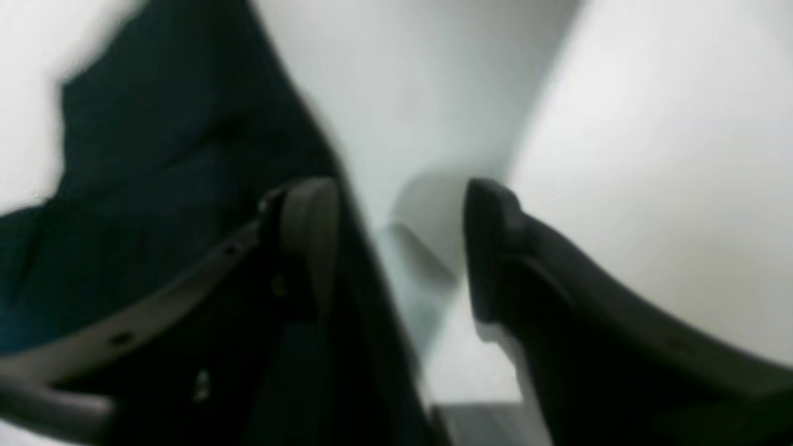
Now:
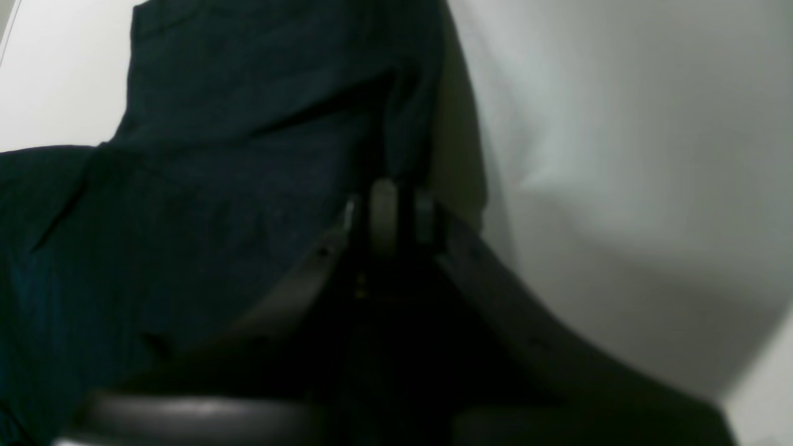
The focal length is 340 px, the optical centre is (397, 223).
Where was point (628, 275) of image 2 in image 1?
[425, 231]
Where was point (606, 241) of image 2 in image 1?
[410, 210]
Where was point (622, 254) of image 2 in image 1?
[420, 216]
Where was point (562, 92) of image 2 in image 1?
[372, 112]
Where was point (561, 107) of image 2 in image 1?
[373, 123]
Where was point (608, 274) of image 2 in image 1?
[414, 232]
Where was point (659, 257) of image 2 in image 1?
[440, 214]
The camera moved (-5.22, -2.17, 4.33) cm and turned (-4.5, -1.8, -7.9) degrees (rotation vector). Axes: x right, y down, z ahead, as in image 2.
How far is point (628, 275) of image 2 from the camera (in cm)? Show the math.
Same point in image 1: (425, 231)
Lens distortion: small
Without the rotation = (425, 231) rotated by (4.5, 1.8, 7.9) degrees = (436, 209)
Disparity in x = 436 - 628 = -192 px
Pixels from centre = 436 - 397 = 39 px
Depth = (focal length * move right - pixels from centre * move ahead) / disparity = (340 * (-5.22) - 39 * 4.33) / (-192) = (-1774.8 - 168.87) / (-192) = -1943.67 / (-192) = 10.1 cm
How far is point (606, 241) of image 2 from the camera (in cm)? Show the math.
Same point in image 1: (410, 210)
Lens distortion: small
Without the rotation = (410, 210) rotated by (4.5, 1.8, 7.9) degrees = (424, 186)
Disparity in x = 424 - 606 = -182 px
Pixels from centre = 424 - 397 = 27 px
Depth = (focal length * move right - pixels from centre * move ahead) / disparity = (340 * (-5.22) - 27 * 4.33) / (-182) = (-1774.8 - 116.91) / (-182) = -1891.71 / (-182) = 10.4 cm
